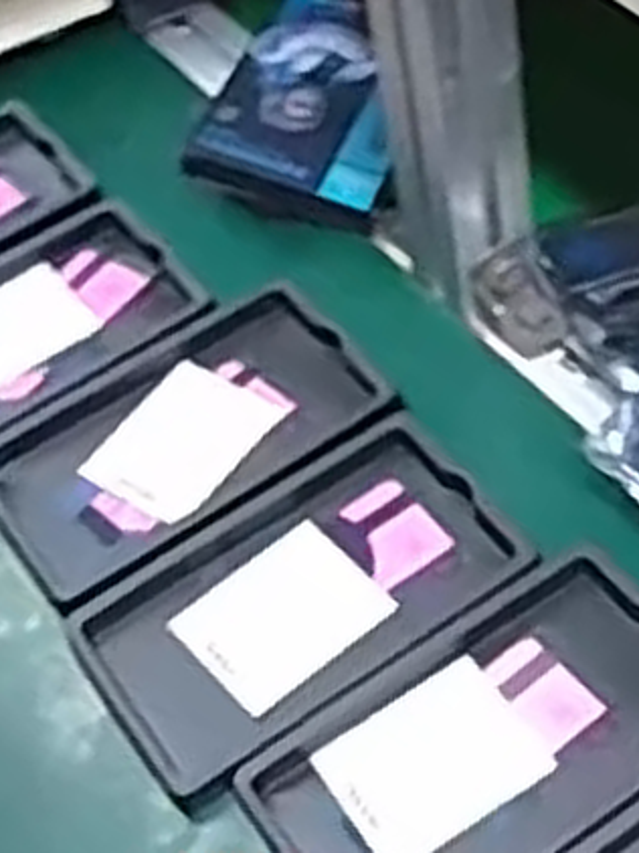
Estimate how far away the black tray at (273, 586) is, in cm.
59.9
